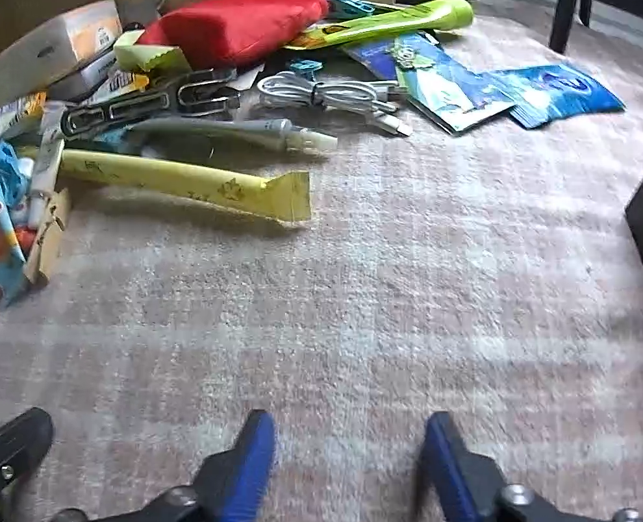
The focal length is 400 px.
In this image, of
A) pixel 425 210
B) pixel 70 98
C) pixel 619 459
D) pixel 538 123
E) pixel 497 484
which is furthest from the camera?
pixel 70 98

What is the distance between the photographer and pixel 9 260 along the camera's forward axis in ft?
0.522

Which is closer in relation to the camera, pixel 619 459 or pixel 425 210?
pixel 619 459

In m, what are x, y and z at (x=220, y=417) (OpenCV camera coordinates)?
(-0.033, 0.049, 0.119)

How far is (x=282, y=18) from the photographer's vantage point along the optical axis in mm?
210

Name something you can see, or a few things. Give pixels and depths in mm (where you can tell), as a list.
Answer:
- red pouch [243, 23]: 201 mm
- long yellow packet [192, 179]: 167 mm
- grey cable [335, 95]

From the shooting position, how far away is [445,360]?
122 mm

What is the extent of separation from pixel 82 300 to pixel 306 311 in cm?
10.2

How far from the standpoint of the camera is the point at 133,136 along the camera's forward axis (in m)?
0.202

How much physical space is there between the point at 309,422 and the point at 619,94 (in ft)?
0.968

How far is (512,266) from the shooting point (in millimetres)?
140

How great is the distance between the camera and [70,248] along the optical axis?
0.571 ft

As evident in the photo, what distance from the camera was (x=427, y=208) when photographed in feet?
0.522

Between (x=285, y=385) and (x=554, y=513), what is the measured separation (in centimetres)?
8.8

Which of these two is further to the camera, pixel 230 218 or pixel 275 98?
pixel 275 98

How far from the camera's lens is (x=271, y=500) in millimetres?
103

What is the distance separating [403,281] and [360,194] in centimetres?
4.6

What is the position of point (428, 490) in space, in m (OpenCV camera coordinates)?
(0.031, 0.067, 0.101)
